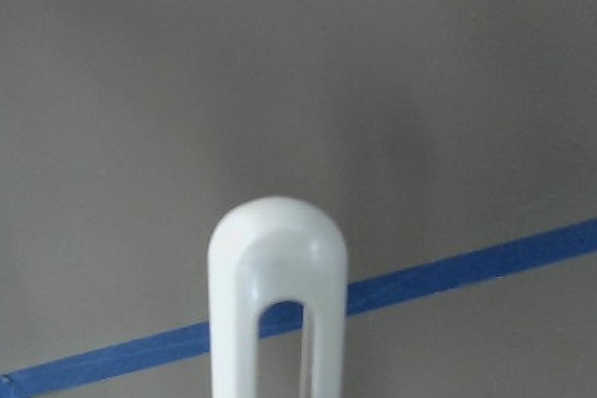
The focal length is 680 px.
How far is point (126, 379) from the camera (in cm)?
22.2
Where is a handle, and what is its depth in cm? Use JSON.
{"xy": [275, 249], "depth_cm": 12.6}
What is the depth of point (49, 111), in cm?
23.4
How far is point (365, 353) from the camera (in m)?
0.217
